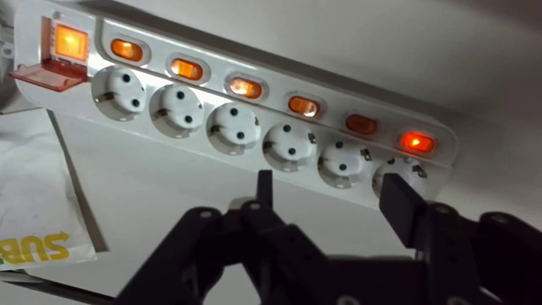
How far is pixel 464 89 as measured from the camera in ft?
0.775

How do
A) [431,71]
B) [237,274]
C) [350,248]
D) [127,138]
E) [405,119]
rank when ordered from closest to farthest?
[405,119], [431,71], [127,138], [350,248], [237,274]

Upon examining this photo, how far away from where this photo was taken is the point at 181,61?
209 millimetres

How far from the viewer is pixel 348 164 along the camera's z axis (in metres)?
0.241

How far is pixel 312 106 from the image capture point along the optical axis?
0.213 metres

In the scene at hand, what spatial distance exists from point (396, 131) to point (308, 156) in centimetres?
6.4

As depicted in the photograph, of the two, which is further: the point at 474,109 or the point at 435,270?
the point at 474,109

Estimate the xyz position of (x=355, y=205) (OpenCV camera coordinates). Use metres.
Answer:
(0.075, 0.046, 0.279)

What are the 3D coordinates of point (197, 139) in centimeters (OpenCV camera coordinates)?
(-5.4, -1.0, 22.4)

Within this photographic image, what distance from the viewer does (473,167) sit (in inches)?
10.19

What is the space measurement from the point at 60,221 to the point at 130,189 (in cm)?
7.4

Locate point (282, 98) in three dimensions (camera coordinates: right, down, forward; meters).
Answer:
(0.007, -0.038, 0.214)

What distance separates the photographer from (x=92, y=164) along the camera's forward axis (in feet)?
0.928

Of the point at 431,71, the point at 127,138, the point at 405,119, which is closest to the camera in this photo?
the point at 405,119

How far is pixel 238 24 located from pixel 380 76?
0.373 ft

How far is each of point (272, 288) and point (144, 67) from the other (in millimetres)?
177

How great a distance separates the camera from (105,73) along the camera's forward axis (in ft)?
0.728

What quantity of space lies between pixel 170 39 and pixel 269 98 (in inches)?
3.00

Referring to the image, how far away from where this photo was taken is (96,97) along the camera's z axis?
22.3 cm

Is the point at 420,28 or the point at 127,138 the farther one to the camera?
the point at 127,138

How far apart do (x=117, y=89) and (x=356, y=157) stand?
189mm

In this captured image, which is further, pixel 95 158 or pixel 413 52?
pixel 95 158

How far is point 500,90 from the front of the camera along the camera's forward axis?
23.5 cm
